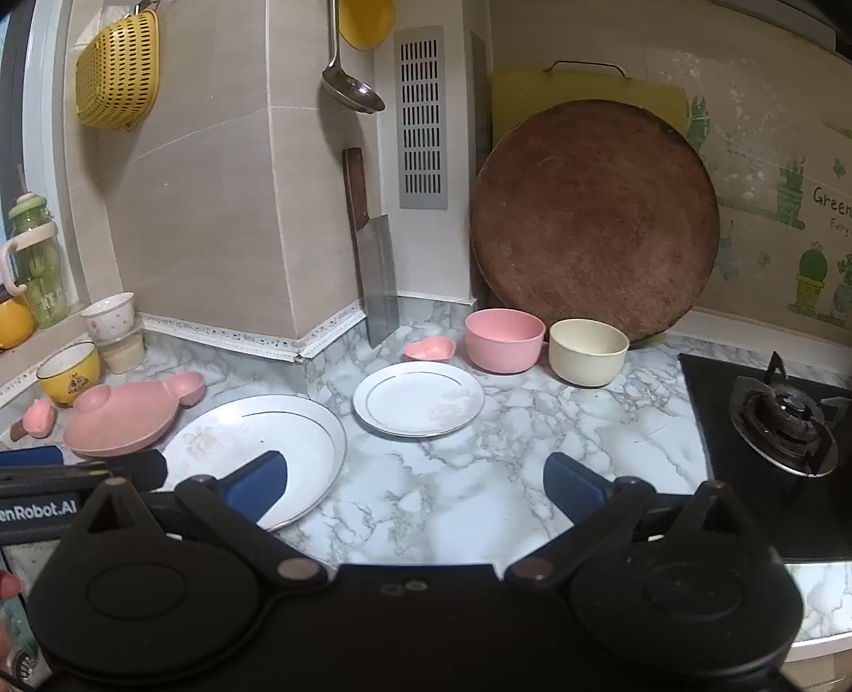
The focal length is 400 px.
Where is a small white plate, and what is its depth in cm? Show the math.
Location: (418, 400)
Edge pixels: (352, 400), (485, 400)
Size in the image = 485 - 352 = 133 px
Physical size ~ 15.8 cm
Distance = focal length * physical size / size in the image = 400 * 15.8 / 133 = 47.5 cm
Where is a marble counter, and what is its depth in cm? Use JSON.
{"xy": [480, 479], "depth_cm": 36.8}
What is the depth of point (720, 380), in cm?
47.8
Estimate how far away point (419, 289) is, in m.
0.654
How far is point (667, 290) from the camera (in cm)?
50.0
